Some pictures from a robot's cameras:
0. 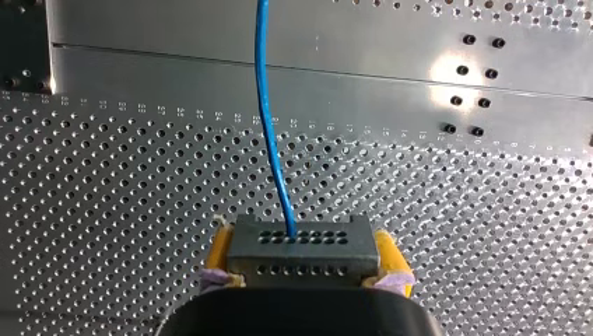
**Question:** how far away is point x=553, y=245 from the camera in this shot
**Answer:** roughly 49.6 cm

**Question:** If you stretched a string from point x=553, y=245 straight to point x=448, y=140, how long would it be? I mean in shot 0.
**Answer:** roughly 18.6 cm

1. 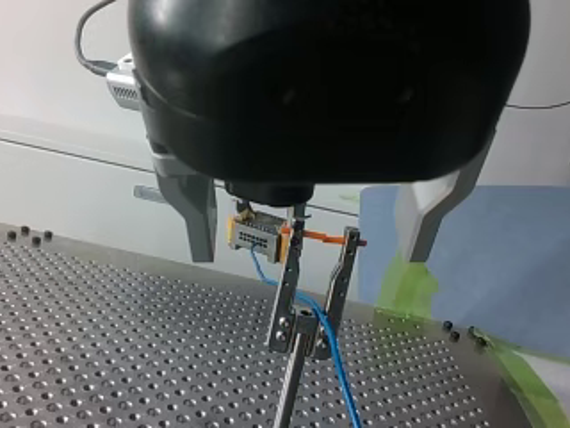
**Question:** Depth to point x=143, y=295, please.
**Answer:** roughly 55.0 cm

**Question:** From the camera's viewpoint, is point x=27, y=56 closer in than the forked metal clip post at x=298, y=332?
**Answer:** no

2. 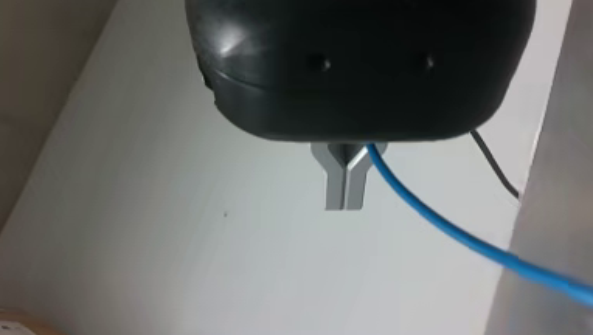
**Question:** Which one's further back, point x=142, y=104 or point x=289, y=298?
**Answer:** point x=142, y=104

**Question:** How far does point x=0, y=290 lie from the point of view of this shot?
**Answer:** roughly 180.9 cm

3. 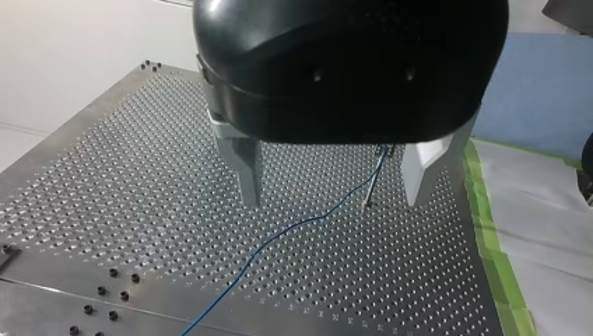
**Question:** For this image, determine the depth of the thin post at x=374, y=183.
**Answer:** roughly 75.1 cm

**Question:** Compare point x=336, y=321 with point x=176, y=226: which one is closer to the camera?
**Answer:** point x=336, y=321

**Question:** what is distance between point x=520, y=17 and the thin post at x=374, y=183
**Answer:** roughly 116.9 cm

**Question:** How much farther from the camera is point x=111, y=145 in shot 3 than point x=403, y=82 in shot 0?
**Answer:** 34.8 cm

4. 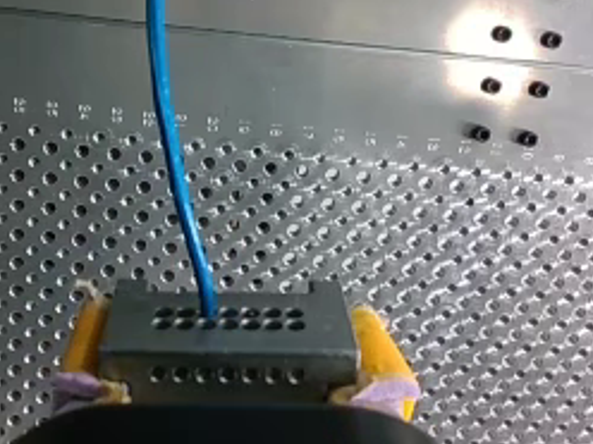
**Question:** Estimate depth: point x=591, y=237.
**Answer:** roughly 49.7 cm

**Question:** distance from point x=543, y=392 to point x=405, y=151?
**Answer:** roughly 20.7 cm

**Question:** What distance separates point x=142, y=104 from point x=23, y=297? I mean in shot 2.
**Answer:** roughly 81.5 cm

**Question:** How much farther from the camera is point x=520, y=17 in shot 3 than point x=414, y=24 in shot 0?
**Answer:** 110.2 cm

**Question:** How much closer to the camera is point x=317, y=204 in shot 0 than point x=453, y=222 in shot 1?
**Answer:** 54.6 cm

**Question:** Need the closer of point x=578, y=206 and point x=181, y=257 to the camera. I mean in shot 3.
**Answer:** point x=181, y=257

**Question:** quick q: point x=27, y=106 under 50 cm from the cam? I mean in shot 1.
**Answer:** no

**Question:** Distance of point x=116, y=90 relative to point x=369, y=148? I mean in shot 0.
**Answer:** roughly 27.2 cm

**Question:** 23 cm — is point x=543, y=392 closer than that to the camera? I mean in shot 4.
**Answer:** no

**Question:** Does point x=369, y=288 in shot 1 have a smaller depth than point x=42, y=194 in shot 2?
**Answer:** yes

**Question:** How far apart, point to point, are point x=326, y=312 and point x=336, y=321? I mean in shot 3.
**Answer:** roughly 1.7 cm

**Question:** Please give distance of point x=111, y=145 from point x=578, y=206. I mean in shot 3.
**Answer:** roughly 96.8 cm

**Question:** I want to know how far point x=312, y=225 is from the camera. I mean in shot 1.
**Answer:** roughly 111.4 cm

